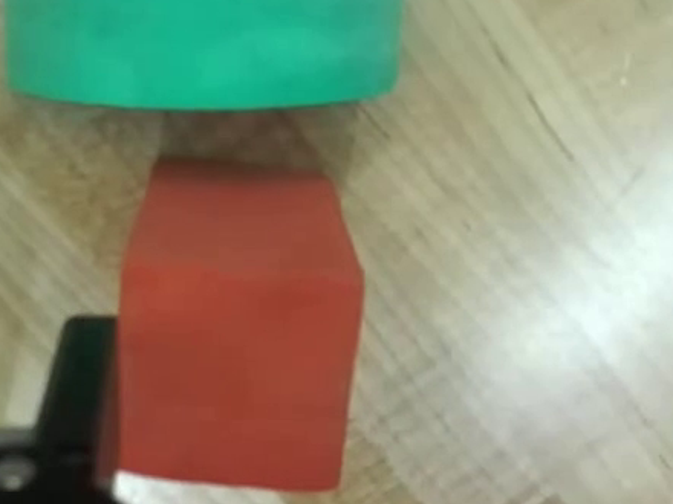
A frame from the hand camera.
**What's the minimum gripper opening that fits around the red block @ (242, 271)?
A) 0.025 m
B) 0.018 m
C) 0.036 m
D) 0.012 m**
C

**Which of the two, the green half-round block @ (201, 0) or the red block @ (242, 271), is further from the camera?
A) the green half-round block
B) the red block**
A

